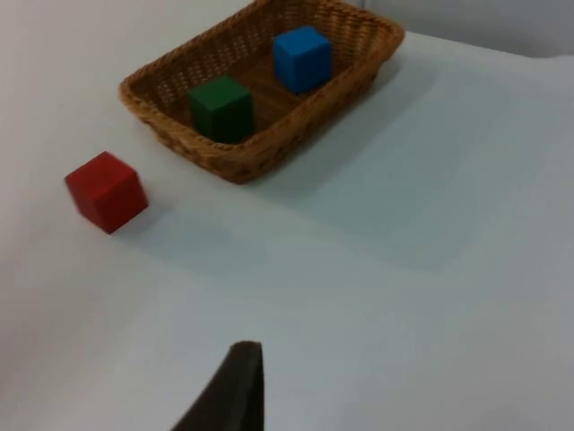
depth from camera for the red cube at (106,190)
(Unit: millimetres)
Close to 500 millimetres.
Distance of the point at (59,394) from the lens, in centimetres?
About 42.1 centimetres from the camera.
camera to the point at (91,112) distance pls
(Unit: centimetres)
66.1 centimetres, roughly.
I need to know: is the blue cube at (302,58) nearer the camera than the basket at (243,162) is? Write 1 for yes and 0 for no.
0
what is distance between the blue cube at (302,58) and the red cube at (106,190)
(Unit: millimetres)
They're about 263 millimetres apart.
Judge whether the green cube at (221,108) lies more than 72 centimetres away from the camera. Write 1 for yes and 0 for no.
0
